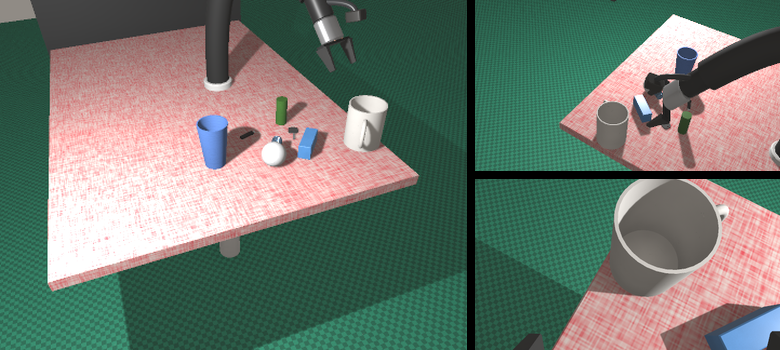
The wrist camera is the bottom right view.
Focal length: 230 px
### Compute the distance along the gripper's forward axis from the finger tips to the block. Give it in millimeters.
116 mm.

### Depth estimate for the mug, please. Give it in millimeters.
287 mm.

### Would you say the mug is left or right of the gripper?
Right.

